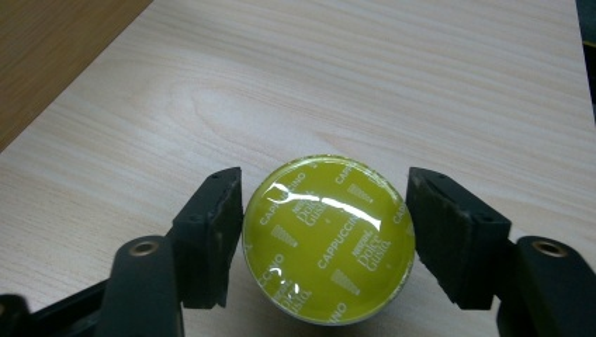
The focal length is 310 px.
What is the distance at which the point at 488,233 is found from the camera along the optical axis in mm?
66

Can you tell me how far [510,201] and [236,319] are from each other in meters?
0.13

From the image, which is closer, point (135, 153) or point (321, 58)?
point (135, 153)

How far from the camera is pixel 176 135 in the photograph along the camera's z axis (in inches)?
5.85

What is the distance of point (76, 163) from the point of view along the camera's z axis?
0.14 m

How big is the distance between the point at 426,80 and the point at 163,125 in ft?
0.48

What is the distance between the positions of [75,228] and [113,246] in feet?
0.06

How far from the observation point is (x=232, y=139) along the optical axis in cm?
14.9

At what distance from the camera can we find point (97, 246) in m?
0.12

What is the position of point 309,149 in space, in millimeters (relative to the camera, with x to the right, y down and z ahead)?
(6, -9, 150)

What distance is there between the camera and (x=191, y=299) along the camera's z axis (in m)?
0.07

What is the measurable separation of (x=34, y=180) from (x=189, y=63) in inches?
3.65

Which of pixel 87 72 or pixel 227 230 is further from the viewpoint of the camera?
pixel 87 72

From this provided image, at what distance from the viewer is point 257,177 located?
0.14 meters

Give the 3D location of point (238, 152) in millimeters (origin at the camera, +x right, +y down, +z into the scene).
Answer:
(-28, -8, 146)

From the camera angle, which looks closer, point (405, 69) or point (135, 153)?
point (135, 153)

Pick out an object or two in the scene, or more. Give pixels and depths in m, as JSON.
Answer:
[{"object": "yellow coffee pod", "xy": [328, 239], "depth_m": 0.078}]

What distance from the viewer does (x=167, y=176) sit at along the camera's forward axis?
138 millimetres
